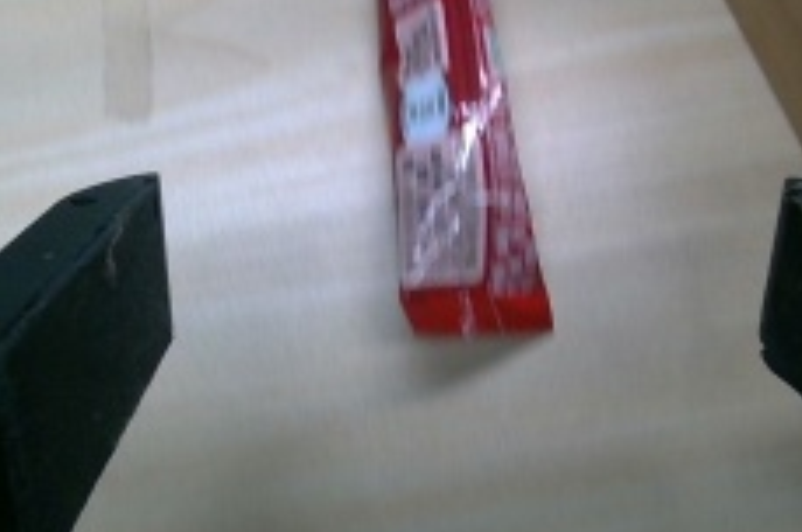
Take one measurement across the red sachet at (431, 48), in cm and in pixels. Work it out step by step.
Physical size ≈ 2.3 cm
Edges: (378, 58), (496, 38)
Size in pixels = √((496 - 378)² + (58 - 38)²) = 120 px
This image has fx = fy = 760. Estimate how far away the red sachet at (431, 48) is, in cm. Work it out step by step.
Distance = focal length × physical size / size in pixels = 760 × 2.3 / 120 = 14.6 cm
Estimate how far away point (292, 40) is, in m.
0.156
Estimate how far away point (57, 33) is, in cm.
15.9
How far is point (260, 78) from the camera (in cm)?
15.1
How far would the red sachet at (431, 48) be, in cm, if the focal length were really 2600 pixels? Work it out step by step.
Distance = focal length × physical size / size in pixels = 2600 × 2.3 / 120 = 49.8 cm
